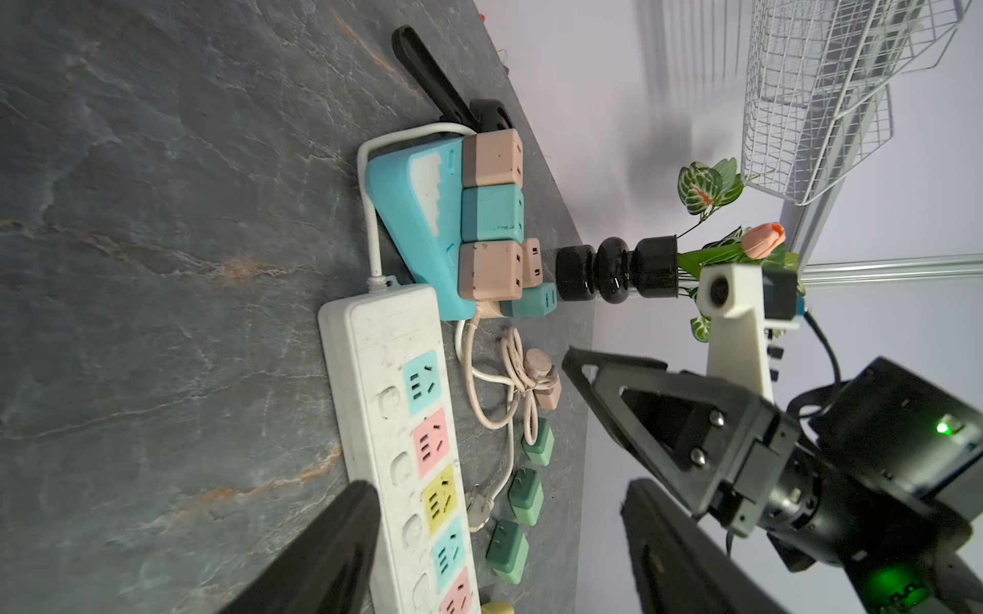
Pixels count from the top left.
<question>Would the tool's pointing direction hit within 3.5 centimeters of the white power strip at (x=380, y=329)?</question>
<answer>nope</answer>
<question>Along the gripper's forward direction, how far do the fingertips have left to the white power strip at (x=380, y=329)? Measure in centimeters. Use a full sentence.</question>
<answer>To be level with the white power strip at (x=380, y=329), the gripper must still advance 11.4 centimeters.</answer>
